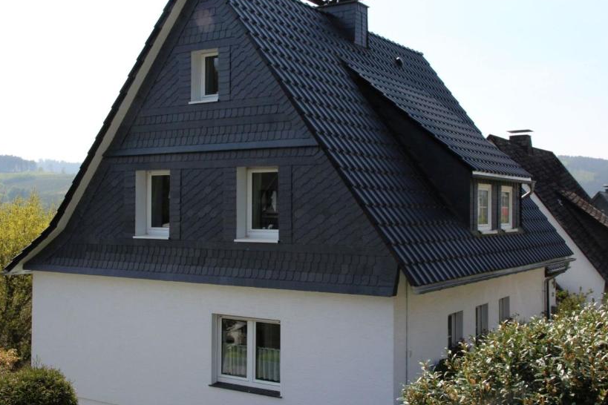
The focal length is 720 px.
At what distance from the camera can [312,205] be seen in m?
11.5

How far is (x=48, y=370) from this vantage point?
36.2ft

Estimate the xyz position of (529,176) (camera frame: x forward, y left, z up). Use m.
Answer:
(15.85, -4.91, 0.58)

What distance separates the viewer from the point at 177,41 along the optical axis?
13.3 metres

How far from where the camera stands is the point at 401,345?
35.5 ft

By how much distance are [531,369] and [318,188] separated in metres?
4.72

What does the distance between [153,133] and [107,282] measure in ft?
10.0

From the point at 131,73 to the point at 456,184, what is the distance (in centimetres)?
638

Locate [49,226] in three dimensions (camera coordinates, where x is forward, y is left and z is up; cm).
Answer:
(1443, 516, -49)

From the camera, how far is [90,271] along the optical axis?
13913 mm

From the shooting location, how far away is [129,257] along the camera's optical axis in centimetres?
1352

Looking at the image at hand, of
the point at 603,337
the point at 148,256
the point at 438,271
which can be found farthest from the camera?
the point at 148,256

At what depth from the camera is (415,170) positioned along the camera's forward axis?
13431 millimetres

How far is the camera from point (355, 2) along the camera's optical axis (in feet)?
54.1

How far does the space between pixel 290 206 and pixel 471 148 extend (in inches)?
188

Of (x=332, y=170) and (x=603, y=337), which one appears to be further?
(x=332, y=170)

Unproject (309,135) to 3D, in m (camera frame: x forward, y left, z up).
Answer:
(11.55, -0.08, 1.08)

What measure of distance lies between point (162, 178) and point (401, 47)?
341 inches

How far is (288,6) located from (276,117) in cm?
401

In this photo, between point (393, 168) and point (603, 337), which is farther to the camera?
point (393, 168)

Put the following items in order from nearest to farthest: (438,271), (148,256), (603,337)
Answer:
(603,337) → (438,271) → (148,256)

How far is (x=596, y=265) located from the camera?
24284 millimetres

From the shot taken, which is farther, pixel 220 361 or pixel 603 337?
pixel 220 361
